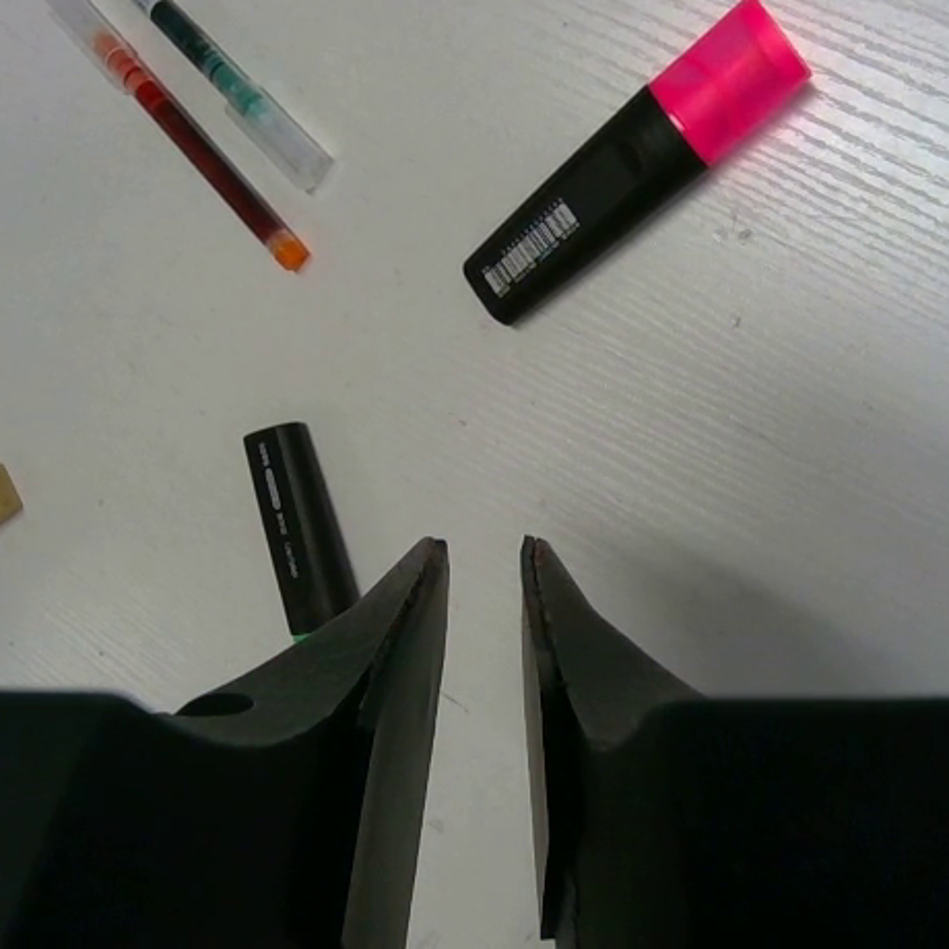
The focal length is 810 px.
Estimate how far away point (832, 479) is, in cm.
22.0
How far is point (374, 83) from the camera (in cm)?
25.3
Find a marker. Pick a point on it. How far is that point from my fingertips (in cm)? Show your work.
Where the fingertips would meet: at (484, 556), depth ~ 14.9 cm
Marker: at (735, 77), depth ~ 19.9 cm
Forward = object depth - fingertip depth = 19.9 - 14.9 = 5.0 cm
Right of the fingertips ~ 6.0 cm
Down from the fingertips ~ -11.3 cm
Total distance = sqrt(forward**2 + right**2 + down**2) = sqrt(5.0**2 + 6.0**2 + (-11.3)**2) = 13.7 cm
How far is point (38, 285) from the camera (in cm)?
32.9
